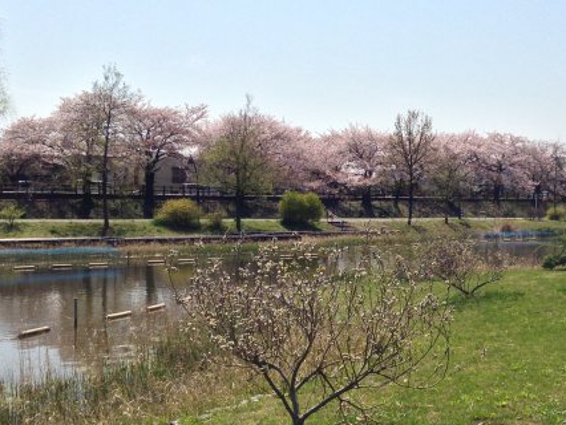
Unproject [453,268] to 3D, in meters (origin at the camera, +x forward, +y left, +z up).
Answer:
(20.50, -4.99, -1.65)

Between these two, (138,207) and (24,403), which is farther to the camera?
(138,207)

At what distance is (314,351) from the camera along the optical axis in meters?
12.3

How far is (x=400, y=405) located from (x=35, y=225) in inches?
1735

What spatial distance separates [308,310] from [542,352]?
7251 millimetres

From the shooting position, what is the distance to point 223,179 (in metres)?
61.4

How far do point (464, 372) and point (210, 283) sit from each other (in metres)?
5.77

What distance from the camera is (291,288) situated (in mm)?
7716

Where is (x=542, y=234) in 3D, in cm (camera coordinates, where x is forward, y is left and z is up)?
(6451, -2407, -204)

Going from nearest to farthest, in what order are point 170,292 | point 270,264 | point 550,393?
point 270,264, point 550,393, point 170,292

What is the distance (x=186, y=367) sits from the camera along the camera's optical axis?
15297mm

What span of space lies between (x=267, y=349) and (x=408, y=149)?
71246mm

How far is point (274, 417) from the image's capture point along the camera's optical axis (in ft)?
32.9

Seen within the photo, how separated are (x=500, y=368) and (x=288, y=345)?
498cm

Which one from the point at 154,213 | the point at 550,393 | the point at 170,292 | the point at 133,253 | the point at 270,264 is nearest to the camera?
the point at 270,264

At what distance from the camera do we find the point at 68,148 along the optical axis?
6838 cm

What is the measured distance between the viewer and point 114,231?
51.1 metres

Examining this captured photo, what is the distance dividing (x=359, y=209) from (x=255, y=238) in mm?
29233

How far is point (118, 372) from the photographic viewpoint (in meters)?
14.7

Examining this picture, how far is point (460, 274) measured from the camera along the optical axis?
20.8m

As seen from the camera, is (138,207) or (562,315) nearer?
(562,315)

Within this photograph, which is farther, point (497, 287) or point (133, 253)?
point (133, 253)

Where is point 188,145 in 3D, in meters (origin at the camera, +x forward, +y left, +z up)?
(72.17, 9.52, 6.75)
